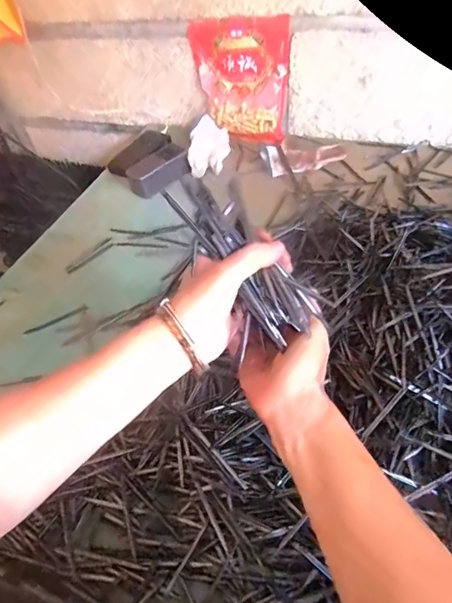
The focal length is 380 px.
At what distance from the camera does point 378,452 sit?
1.283 ft

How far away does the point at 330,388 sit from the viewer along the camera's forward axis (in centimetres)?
45.2

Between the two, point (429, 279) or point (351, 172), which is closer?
point (429, 279)

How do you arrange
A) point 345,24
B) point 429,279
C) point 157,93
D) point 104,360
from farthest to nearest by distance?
point 157,93
point 345,24
point 429,279
point 104,360

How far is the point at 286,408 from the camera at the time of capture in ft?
0.94

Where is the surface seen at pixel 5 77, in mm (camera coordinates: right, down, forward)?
(-585, -595, 1022)

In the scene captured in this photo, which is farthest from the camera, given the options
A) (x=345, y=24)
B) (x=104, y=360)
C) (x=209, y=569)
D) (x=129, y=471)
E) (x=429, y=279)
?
(x=345, y=24)

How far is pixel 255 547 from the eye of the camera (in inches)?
14.33

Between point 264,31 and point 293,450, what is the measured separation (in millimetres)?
805

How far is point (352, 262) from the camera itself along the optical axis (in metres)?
0.55

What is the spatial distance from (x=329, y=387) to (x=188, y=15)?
768 millimetres

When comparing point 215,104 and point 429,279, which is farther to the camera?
point 215,104

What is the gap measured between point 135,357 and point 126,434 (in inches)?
8.51

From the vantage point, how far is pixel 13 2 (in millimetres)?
859

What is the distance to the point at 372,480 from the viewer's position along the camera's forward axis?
0.787 ft

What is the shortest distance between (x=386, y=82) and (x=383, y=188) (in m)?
0.24

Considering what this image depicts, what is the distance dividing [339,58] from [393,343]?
1.983 ft

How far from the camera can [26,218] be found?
1.32 m

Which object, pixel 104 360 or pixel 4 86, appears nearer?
pixel 104 360

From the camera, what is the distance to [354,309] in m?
0.51

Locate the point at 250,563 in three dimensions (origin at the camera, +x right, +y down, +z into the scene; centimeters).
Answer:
(2.3, 24.4, 35.9)

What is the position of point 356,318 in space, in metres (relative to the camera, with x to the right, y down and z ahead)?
(0.171, 0.022, 0.503)

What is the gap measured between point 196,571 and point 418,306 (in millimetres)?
376
